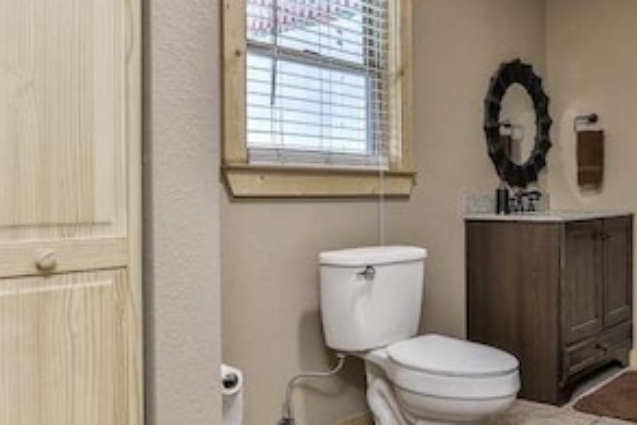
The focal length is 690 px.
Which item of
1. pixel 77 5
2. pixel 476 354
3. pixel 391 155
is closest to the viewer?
pixel 77 5

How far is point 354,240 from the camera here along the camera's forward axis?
2945 mm

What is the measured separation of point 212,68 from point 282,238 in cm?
110

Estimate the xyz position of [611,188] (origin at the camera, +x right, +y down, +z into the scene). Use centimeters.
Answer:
(175, -14, 386)

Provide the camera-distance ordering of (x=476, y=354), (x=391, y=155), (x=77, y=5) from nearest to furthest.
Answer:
1. (x=77, y=5)
2. (x=476, y=354)
3. (x=391, y=155)

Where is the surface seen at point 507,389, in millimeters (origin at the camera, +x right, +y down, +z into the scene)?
(640, 595, 2254)

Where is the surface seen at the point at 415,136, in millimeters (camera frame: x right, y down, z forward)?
(468, -361, 3204)

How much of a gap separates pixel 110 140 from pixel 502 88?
266cm

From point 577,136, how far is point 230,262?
7.97 ft

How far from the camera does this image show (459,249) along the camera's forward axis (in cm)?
346

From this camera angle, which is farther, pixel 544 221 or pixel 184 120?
pixel 544 221

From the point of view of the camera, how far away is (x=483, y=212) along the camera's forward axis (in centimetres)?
360

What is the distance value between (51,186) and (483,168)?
2570mm

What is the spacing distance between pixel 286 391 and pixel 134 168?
4.59 feet

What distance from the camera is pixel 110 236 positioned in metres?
1.56

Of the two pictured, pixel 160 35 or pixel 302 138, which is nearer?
pixel 160 35

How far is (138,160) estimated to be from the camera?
159cm

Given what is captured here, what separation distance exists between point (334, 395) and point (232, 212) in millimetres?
918

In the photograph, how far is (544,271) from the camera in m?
3.17

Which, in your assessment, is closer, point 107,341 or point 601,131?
point 107,341

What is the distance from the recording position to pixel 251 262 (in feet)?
8.53

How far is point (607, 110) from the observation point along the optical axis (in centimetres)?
387

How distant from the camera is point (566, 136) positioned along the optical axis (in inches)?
159
